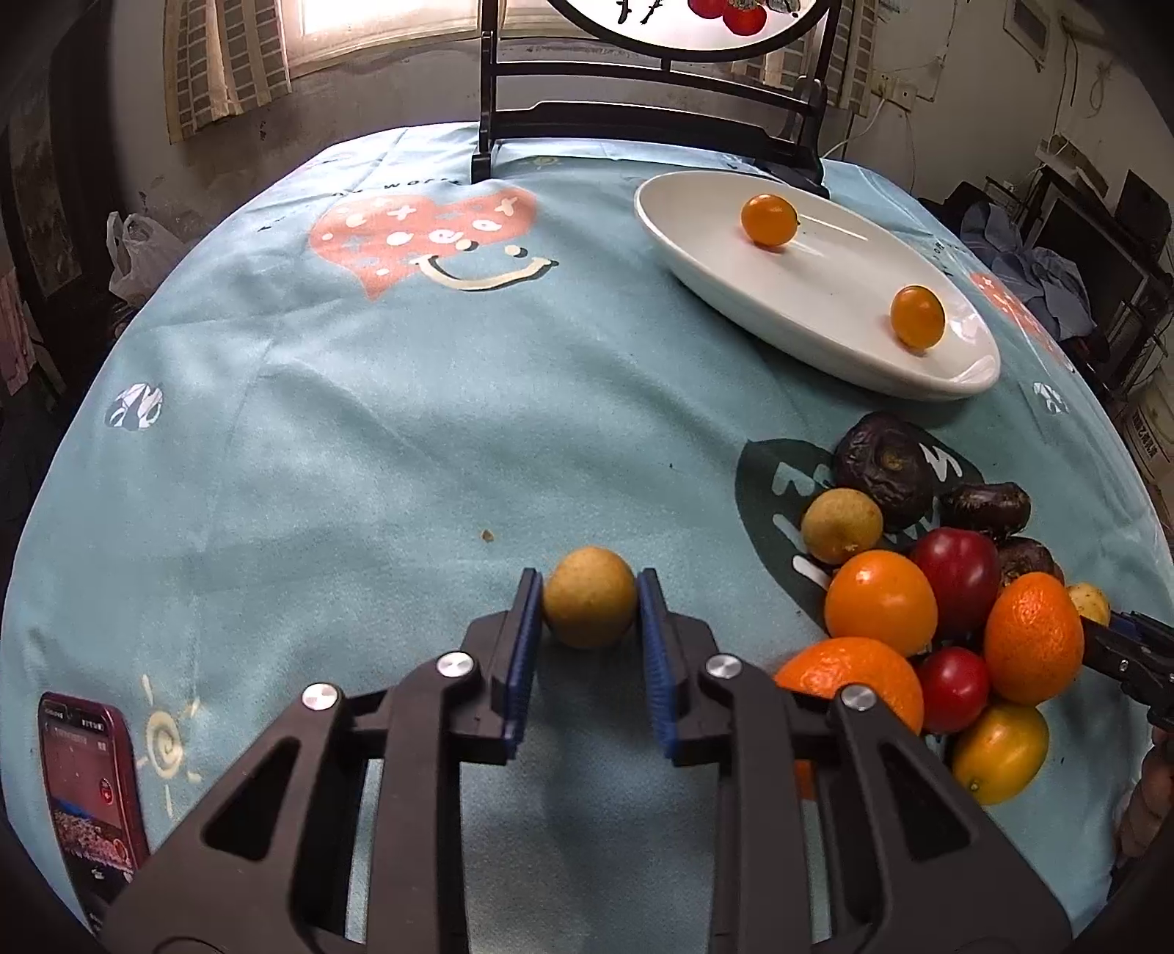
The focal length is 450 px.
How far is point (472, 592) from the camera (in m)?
0.126
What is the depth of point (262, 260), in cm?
21.4
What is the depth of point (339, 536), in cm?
13.1
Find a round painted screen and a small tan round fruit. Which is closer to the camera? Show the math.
Round painted screen: pixel (646, 118), depth ≈ 35.3 cm
Small tan round fruit: pixel (589, 607), depth ≈ 10.7 cm
Compare the depths: 10.7 < 35.3
Closer to the camera: small tan round fruit
